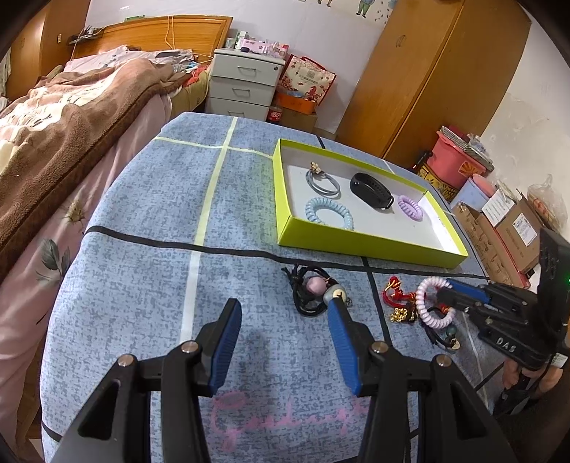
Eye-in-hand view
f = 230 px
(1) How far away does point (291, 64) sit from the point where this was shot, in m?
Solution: 1.235
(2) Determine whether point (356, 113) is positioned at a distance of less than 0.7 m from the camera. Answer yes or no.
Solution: no
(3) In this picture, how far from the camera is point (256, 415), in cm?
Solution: 9.8
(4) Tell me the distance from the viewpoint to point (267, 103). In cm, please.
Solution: 117.6
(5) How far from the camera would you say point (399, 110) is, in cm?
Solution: 92.7
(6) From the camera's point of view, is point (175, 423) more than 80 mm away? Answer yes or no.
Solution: no
